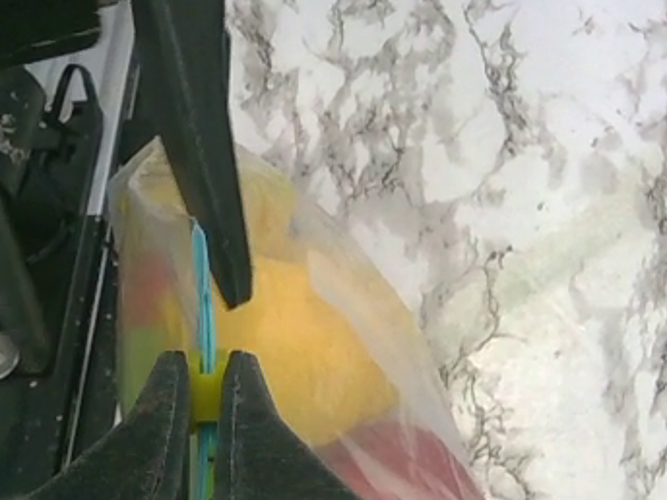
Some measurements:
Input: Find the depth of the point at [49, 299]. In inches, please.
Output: 18
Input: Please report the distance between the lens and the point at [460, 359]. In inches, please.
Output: 16
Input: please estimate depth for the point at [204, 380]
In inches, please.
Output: 5
